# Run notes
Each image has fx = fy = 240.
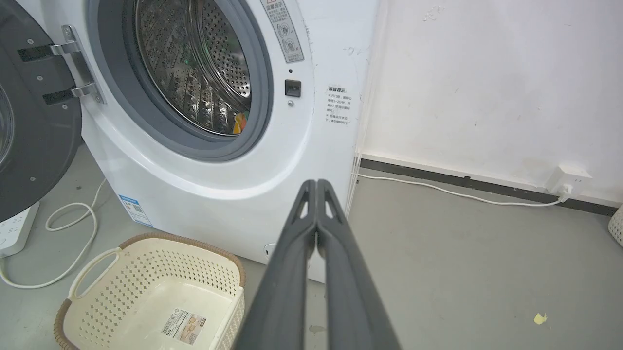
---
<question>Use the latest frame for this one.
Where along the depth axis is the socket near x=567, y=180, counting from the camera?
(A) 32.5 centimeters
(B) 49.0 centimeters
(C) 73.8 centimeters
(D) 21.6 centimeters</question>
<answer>(C)</answer>
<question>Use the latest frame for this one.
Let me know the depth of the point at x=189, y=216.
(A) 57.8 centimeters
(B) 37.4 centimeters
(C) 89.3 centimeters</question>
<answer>(A)</answer>
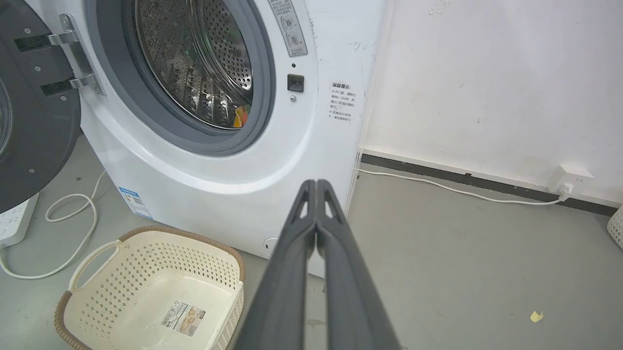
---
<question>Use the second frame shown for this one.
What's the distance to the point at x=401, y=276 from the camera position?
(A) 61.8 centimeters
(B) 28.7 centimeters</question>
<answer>(A)</answer>
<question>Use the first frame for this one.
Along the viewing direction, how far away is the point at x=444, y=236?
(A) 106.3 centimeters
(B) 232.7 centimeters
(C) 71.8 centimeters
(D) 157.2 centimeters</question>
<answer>(C)</answer>
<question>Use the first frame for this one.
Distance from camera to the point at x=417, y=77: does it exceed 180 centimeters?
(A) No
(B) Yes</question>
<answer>(A)</answer>
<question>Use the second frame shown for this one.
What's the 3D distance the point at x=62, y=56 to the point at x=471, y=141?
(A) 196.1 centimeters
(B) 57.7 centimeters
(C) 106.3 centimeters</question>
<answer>(C)</answer>
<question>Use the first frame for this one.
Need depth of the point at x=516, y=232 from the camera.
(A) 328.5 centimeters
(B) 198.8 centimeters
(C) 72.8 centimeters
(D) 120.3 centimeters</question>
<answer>(C)</answer>
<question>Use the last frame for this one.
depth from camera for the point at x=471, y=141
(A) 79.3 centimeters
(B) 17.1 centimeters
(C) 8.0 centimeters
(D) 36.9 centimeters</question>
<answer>(A)</answer>
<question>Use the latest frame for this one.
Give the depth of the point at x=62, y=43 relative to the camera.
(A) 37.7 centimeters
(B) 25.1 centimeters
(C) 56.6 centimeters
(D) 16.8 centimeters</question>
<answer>(A)</answer>
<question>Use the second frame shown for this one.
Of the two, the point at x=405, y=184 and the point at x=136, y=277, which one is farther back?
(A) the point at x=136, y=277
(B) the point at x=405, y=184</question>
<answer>(B)</answer>
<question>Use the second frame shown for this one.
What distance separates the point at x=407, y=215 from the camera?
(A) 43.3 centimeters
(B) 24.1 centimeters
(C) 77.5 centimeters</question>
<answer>(C)</answer>
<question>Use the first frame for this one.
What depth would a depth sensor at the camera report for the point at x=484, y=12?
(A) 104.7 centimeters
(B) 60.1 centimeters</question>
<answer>(B)</answer>
